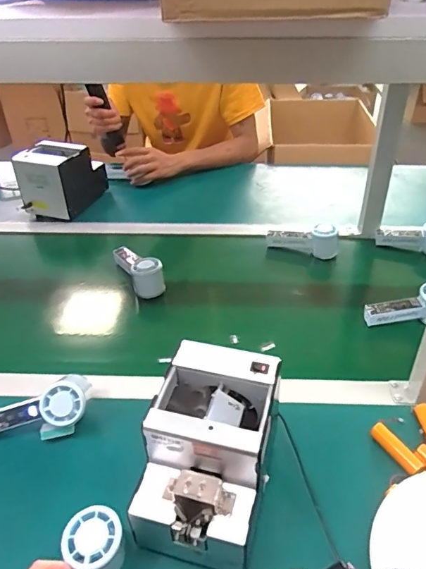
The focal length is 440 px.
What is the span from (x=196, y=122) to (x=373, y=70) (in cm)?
98.3

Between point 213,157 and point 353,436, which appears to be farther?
point 213,157

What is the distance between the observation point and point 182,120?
1.344 metres

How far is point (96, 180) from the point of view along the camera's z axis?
3.738 feet

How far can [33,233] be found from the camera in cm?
104.8

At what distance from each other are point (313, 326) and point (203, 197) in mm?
491

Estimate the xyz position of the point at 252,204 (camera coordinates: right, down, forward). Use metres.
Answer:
(0.105, -0.211, 1.148)

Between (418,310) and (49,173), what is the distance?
830 mm

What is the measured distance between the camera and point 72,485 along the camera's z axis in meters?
0.644

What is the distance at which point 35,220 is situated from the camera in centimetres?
109.0

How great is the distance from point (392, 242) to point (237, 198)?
16.23 inches

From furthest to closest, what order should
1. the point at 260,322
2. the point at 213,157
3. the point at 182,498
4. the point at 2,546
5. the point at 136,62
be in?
the point at 213,157 → the point at 260,322 → the point at 2,546 → the point at 182,498 → the point at 136,62

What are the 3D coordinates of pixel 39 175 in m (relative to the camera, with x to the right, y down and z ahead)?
(-0.400, -0.256, 1.030)

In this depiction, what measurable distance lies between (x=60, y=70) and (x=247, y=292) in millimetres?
534

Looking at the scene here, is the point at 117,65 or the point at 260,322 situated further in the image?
the point at 260,322

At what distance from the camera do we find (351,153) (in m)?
1.290

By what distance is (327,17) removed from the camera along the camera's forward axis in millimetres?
359

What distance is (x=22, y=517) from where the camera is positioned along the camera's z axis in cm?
63.8

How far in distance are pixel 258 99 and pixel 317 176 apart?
286 mm

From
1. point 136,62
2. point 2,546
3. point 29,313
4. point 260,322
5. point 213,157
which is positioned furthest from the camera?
point 213,157

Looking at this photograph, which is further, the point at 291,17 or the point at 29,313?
the point at 29,313

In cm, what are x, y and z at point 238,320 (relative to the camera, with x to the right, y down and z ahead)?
(4.9, 6.5, 85.0)

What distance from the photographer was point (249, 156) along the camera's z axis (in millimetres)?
1319
